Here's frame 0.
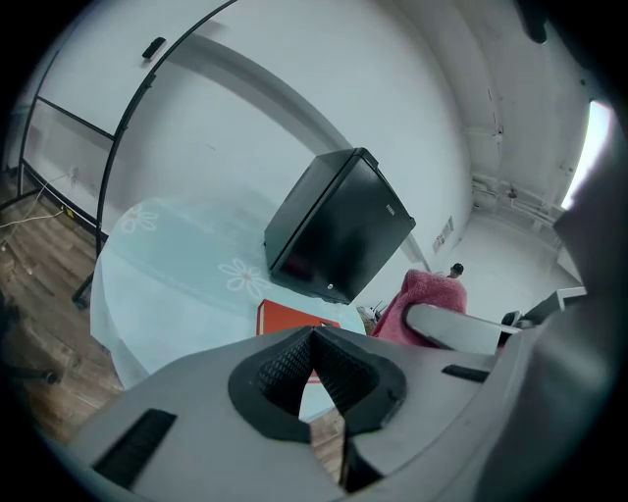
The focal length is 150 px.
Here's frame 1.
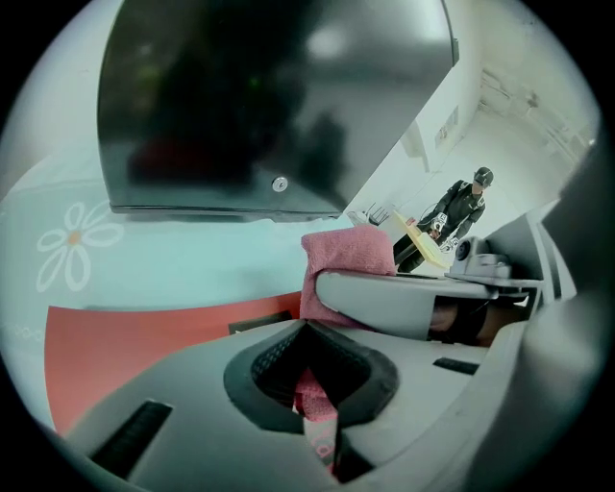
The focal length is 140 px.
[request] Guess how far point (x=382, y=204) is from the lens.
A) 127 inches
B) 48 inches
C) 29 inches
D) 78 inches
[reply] D
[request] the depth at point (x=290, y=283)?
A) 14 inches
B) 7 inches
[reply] B
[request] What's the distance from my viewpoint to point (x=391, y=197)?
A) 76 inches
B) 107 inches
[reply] A
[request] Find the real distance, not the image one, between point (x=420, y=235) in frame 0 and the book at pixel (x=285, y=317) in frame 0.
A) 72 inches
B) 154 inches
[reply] A
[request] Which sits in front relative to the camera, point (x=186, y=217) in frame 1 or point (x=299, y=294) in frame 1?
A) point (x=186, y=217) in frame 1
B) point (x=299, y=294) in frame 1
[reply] B
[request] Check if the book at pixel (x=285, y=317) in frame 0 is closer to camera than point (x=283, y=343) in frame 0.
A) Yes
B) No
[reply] B
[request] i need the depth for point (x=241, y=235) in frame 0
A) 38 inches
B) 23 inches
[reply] B
